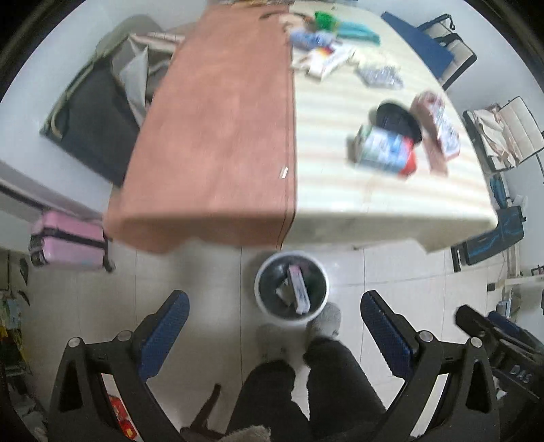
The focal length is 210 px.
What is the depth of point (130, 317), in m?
0.838
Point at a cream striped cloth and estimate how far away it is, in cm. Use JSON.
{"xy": [339, 170], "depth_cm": 24.7}
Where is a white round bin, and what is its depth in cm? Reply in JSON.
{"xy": [265, 305], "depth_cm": 65.0}
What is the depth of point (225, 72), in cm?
29.6
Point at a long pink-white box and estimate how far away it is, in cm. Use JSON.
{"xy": [300, 289], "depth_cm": 70.3}
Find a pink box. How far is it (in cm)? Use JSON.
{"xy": [439, 129], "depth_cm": 24.7}
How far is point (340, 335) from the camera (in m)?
0.847
